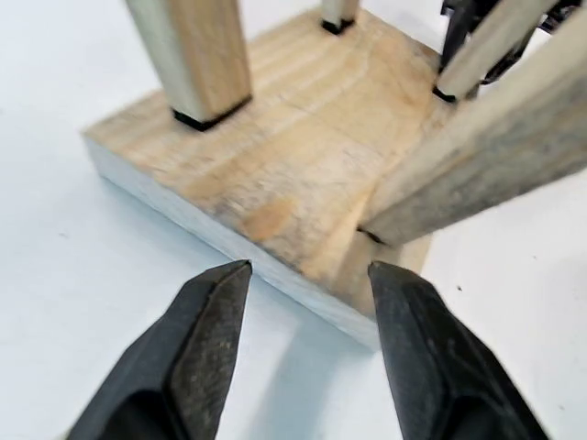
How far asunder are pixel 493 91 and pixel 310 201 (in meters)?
0.072

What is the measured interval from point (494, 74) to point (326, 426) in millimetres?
242

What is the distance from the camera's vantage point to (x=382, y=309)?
0.271 ft

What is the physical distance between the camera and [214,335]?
0.067m

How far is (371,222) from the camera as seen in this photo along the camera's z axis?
0.116 meters

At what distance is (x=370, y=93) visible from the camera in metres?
0.190

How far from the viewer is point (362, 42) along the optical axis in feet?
0.734

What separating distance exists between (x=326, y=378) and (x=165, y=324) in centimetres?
8.5

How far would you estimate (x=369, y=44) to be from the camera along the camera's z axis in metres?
0.225

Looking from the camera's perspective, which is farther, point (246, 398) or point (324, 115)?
point (324, 115)

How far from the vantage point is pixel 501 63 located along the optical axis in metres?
0.193

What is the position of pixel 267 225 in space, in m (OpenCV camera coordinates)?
(-0.014, -0.006, 0.110)

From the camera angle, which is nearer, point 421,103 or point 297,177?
point 297,177

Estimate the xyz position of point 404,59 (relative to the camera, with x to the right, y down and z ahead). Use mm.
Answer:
(84, -148, 226)

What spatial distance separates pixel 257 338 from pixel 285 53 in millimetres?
177

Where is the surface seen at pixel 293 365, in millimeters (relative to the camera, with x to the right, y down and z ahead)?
(-4, 55, 122)

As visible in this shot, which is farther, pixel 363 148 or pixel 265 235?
pixel 363 148

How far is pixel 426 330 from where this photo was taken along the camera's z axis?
0.061m

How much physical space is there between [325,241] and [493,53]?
0.177m

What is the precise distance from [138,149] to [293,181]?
0.068 metres

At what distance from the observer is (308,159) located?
0.446 ft
